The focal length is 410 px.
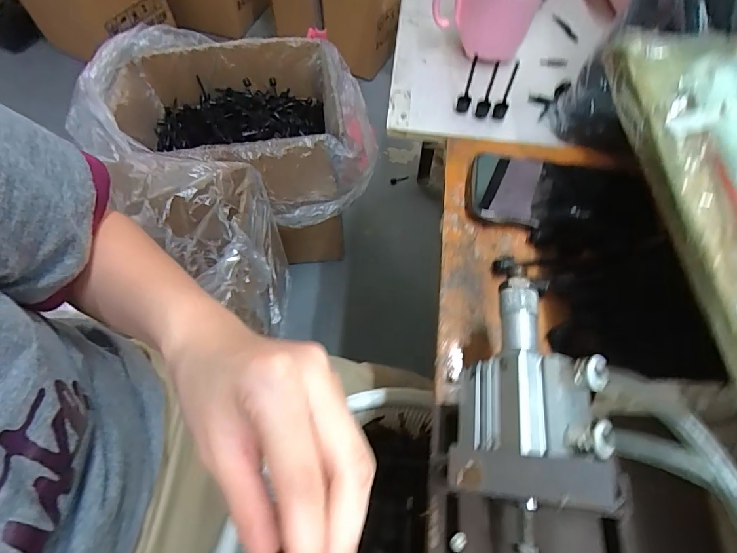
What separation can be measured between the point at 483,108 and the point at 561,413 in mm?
336

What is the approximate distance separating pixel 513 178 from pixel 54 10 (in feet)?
6.07

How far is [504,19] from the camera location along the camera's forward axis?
444 mm

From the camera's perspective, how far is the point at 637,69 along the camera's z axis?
0.27 m

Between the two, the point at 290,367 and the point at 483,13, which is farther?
the point at 483,13

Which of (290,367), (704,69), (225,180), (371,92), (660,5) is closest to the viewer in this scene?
(290,367)

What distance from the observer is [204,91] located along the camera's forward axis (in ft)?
3.26

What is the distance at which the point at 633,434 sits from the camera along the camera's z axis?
186 mm

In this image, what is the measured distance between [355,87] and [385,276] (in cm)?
56.8

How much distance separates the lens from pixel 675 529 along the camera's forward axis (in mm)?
215

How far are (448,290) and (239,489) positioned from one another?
22.9 centimetres

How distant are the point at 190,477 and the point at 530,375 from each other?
0.34m

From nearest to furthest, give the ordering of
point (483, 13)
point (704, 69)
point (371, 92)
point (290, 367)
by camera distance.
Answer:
point (290, 367) < point (704, 69) < point (483, 13) < point (371, 92)

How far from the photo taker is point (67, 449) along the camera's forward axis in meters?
0.23

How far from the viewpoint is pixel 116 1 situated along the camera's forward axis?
1422mm

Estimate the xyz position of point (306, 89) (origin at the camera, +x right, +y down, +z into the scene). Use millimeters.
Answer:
(-151, -455, 1005)

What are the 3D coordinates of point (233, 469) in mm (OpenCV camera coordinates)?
(-54, 77, 166)

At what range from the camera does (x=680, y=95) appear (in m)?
0.24

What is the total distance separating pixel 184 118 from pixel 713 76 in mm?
1038

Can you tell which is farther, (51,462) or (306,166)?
(306,166)

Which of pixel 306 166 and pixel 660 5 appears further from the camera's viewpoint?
pixel 306 166

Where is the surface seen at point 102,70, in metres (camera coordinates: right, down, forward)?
(-0.503, -0.390, 0.781)

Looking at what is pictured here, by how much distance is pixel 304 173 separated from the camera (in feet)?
2.75
